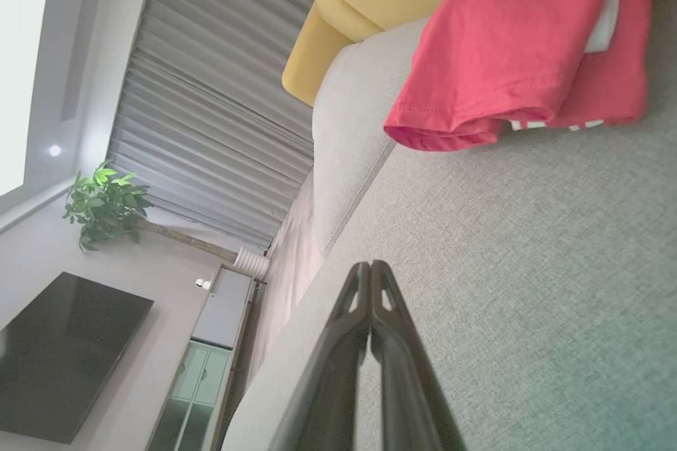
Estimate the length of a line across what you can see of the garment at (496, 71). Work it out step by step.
True size ≈ 12.8 cm
Endpoints: (411, 71), (645, 71)
Apparent size = 645 - 411 = 234 px
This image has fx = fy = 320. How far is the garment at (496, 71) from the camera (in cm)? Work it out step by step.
Distance from the camera = focal length × true size / apparent size = 320 × 12.8 / 234 = 17.5 cm
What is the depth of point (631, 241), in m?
0.12
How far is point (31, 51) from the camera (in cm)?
225.1
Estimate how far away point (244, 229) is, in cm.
416.8
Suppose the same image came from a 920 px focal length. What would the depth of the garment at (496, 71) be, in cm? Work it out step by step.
Distance from the camera = focal length × true size / apparent size = 920 × 12.8 / 234 = 50.3 cm
